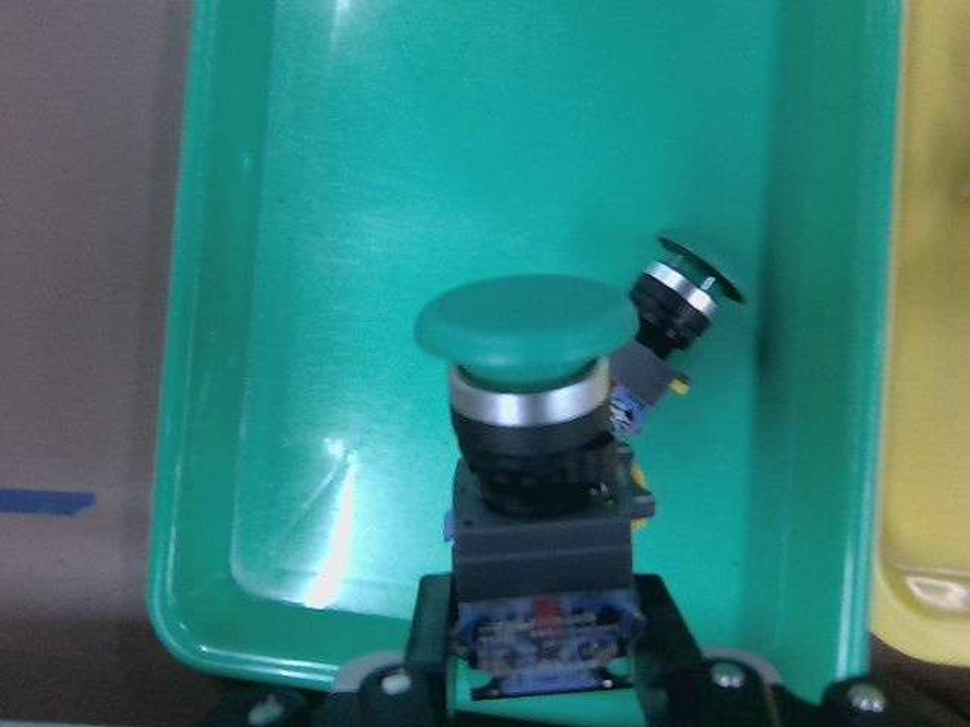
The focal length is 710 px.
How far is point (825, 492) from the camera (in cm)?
24.1
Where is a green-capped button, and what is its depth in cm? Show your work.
Location: (523, 332)
Opposite edges: (416, 333), (634, 333)
Size in pixels = 634 − 416 = 218 px
Real size ≈ 4.1 cm
Distance from the camera = focal length × real size / size in pixels = 710 × 4.1 / 218 = 13.4 cm
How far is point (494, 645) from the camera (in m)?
0.13
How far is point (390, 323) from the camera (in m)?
0.28
